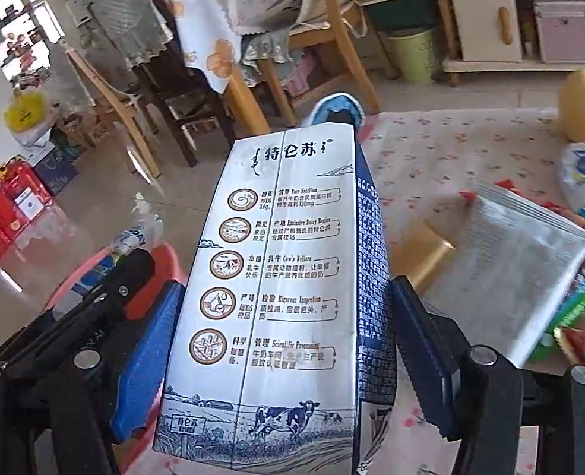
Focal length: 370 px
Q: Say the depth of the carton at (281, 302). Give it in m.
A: 0.104 meters
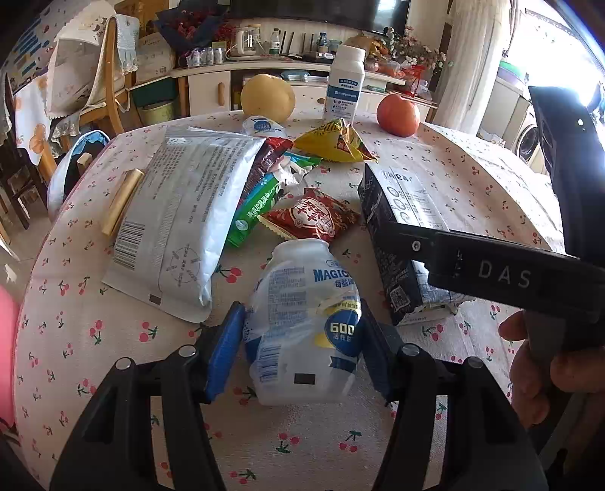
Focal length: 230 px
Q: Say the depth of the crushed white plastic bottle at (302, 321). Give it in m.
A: 0.098 meters
